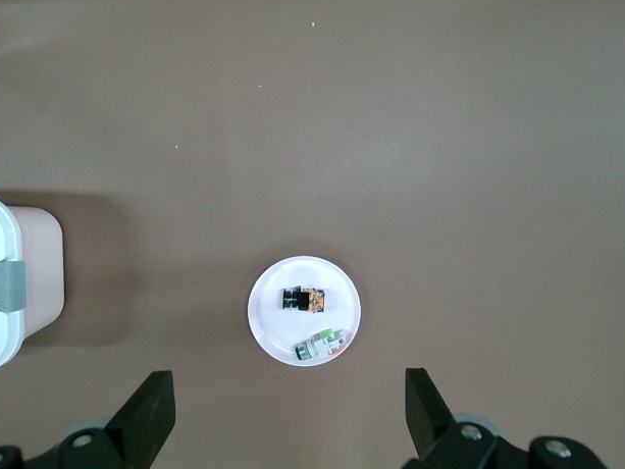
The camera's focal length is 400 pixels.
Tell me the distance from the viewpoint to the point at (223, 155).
25 in.

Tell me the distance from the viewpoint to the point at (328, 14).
25 in.

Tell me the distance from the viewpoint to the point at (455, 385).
26 in.

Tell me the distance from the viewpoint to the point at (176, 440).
27 in.

